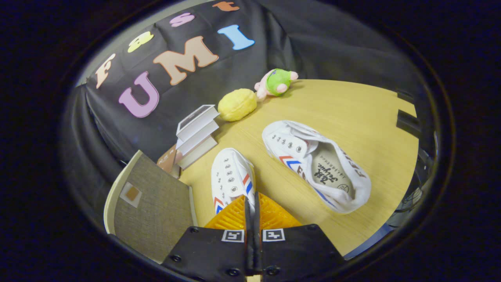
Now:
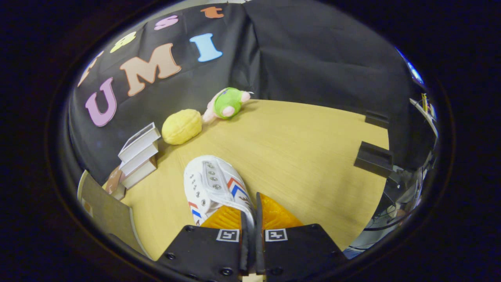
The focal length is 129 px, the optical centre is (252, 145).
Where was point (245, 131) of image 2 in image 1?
[304, 103]
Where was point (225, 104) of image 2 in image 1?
[278, 82]
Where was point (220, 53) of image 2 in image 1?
[252, 41]
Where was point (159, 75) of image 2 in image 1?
[199, 64]
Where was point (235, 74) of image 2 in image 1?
[271, 59]
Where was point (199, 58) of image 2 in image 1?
[234, 47]
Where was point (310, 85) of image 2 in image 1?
[343, 66]
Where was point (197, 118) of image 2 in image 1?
[253, 95]
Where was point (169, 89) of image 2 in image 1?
[211, 75]
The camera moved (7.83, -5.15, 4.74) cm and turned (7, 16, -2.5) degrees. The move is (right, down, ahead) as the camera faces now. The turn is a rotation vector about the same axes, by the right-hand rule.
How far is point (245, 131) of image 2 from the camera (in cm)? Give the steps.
Same point in image 1: (304, 103)
Lens distortion: too large to triangulate
Estimated depth: about 34.1 cm
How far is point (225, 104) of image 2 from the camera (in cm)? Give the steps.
Same point in image 1: (278, 82)
Lens distortion: too large to triangulate
Estimated depth: about 43.1 cm
